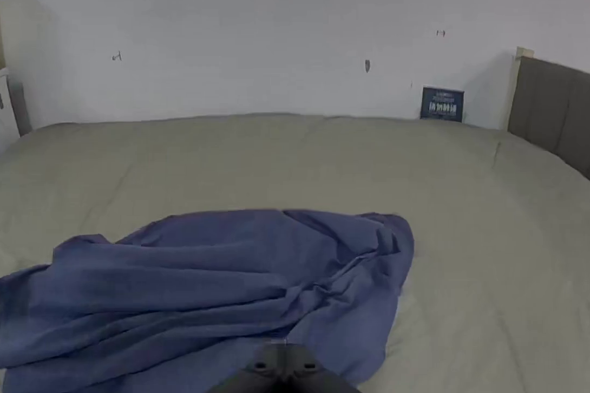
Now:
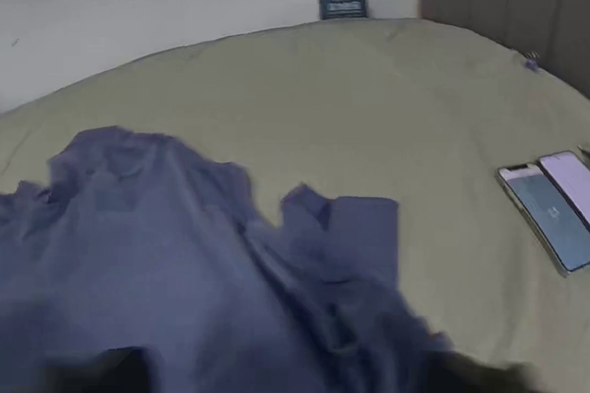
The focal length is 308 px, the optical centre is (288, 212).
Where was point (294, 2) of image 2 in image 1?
[398, 94]
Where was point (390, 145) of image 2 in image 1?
[521, 275]
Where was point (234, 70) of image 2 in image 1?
[361, 160]
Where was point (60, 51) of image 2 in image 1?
[161, 79]
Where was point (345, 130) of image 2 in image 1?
[485, 254]
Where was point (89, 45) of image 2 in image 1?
[192, 82]
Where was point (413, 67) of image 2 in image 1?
[522, 194]
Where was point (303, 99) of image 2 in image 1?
[441, 213]
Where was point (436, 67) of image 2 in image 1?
[539, 196]
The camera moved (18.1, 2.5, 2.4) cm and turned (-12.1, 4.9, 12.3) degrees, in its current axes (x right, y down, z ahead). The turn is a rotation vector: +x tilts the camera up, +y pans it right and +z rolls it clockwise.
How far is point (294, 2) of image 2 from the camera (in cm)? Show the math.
In image 1: (398, 94)
Lens distortion: too large to triangulate
Depth ≈ 92.1 cm
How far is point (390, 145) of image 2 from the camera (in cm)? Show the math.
In image 1: (521, 275)
Lens distortion: too large to triangulate
Depth ≈ 36.2 cm
